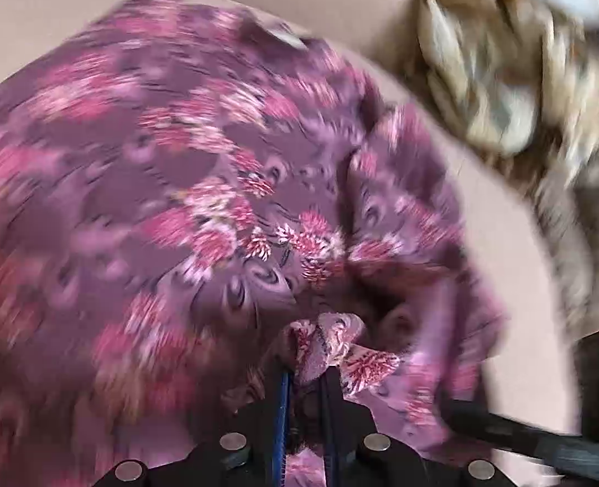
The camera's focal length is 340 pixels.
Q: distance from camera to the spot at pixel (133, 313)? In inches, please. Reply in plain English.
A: Roughly 5.6 inches from the viewpoint.
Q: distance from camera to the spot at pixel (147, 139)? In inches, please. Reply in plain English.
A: Roughly 7.3 inches from the viewpoint.
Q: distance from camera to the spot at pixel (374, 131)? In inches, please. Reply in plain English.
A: Roughly 11.7 inches from the viewpoint.
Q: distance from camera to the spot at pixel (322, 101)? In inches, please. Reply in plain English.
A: Roughly 11.3 inches from the viewpoint.
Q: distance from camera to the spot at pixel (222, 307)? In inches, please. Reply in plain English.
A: Roughly 6.7 inches from the viewpoint.
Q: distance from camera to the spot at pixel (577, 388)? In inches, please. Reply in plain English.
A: Roughly 15.7 inches from the viewpoint.
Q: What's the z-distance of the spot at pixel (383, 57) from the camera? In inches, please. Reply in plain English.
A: Estimated at 18.4 inches.
